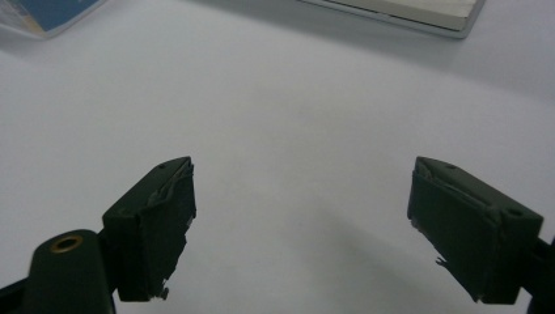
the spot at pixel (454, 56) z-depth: 0.192 metres
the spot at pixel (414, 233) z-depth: 0.136 metres
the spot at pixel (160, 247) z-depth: 0.072 metres
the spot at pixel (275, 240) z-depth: 0.142 metres
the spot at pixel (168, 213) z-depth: 0.076 metres
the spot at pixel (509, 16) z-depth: 0.205 metres
